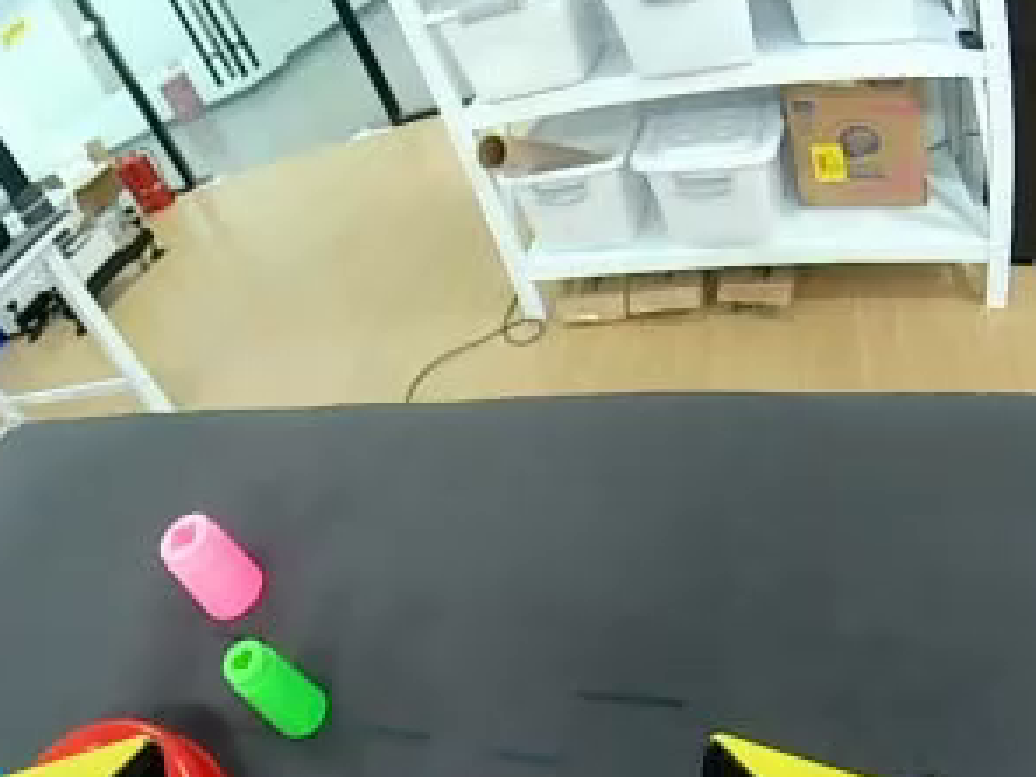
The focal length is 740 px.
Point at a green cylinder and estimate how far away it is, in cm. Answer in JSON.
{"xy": [285, 698], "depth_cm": 31.8}
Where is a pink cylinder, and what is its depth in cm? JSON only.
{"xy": [201, 551], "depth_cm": 38.2}
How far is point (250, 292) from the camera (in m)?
2.552
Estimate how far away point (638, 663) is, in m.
0.300
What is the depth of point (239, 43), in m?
3.116
